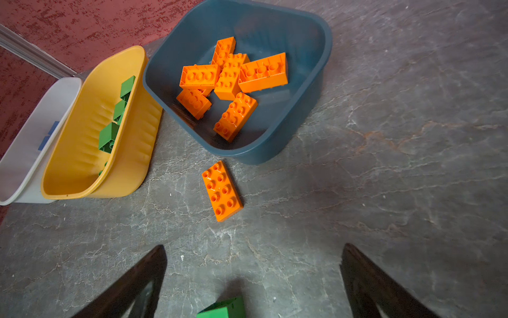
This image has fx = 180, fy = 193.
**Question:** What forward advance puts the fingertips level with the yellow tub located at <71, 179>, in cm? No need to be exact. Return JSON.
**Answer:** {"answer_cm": 19}

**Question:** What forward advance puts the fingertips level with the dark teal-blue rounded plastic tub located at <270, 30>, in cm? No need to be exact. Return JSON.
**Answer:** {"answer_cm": 21}

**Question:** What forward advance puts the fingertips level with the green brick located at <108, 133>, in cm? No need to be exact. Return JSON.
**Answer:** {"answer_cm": 22}

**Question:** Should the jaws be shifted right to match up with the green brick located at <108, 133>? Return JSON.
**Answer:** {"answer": false}

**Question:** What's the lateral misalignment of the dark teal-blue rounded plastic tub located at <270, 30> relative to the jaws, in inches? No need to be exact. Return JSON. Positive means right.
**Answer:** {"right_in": 1}

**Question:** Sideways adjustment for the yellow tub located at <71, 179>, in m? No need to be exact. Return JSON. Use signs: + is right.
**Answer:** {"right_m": -0.30}

